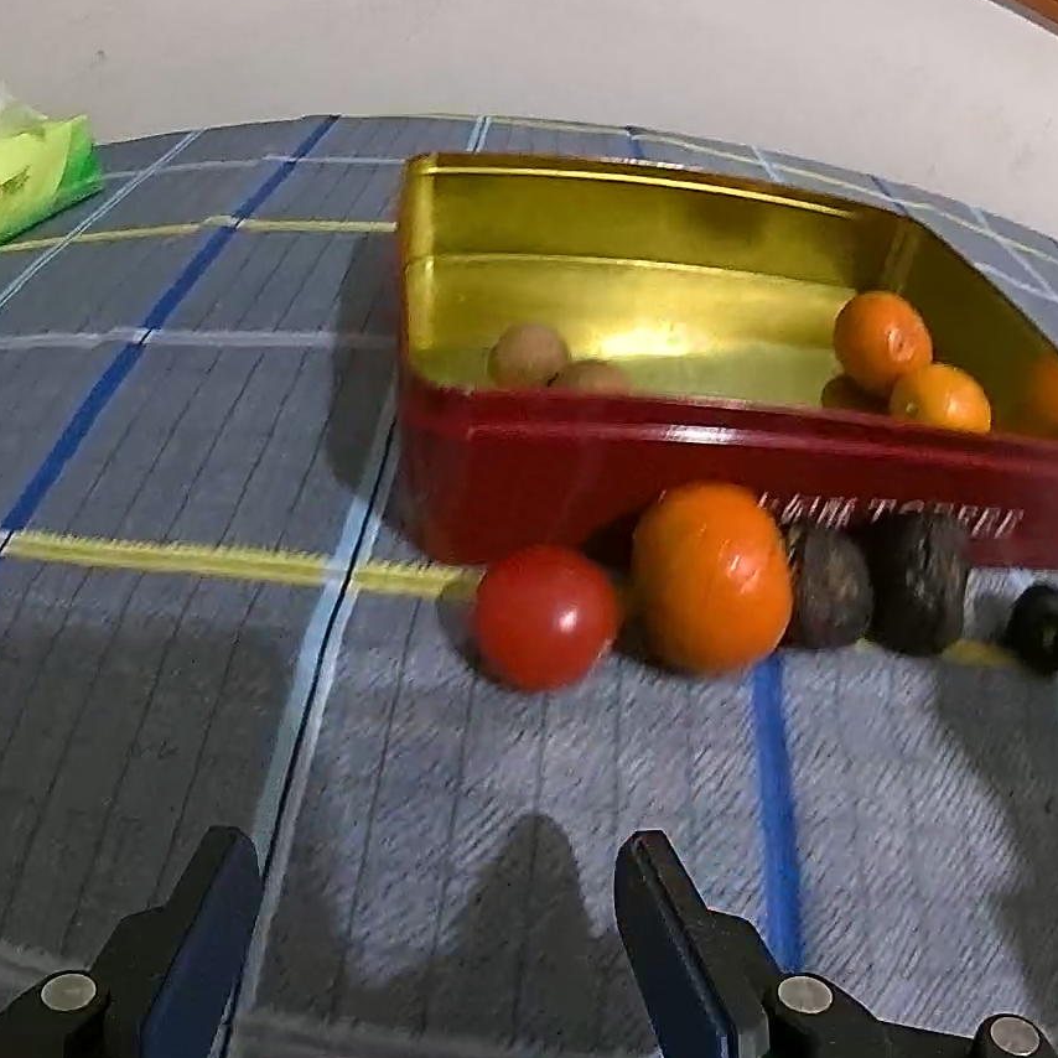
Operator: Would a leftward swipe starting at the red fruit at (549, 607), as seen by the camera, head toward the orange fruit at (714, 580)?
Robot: no
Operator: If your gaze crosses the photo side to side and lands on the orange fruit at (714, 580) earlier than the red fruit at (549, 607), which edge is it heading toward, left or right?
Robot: left
